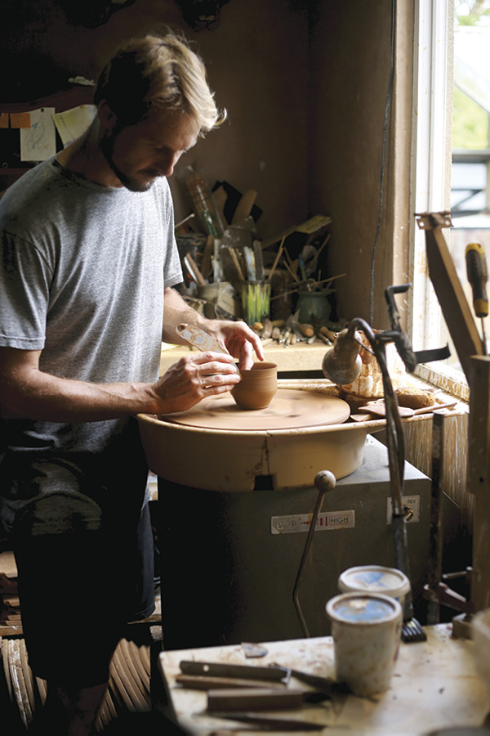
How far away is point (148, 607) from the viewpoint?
212 centimetres

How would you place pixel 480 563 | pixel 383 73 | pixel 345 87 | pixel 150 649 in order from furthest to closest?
pixel 345 87, pixel 383 73, pixel 150 649, pixel 480 563

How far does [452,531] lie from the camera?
1950mm

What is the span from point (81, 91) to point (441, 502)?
3.03m

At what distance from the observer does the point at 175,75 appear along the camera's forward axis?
5.21 feet

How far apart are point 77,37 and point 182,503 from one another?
9.78 feet

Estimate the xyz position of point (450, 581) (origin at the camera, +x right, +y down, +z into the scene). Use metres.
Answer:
(0.60, 0.62, 1.94)

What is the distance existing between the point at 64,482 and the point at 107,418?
0.24m

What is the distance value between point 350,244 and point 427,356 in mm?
2010

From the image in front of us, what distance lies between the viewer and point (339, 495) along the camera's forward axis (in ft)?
5.41

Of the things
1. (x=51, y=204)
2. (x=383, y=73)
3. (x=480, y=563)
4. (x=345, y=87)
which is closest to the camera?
(x=480, y=563)

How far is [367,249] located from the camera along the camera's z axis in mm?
2934

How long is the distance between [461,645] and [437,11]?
85.6 inches

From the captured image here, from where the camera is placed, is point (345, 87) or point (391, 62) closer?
point (391, 62)

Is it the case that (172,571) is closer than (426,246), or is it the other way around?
(426,246)

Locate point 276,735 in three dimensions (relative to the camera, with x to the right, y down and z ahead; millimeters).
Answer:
(44, 514, 932)

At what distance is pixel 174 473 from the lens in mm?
1635

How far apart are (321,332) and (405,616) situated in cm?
210

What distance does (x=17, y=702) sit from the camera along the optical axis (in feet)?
7.50

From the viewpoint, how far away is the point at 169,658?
112 cm

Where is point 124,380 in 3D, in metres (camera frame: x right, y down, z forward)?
(-0.34, 0.04, 1.87)

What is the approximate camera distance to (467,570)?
1220mm

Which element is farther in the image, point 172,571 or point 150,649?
point 150,649
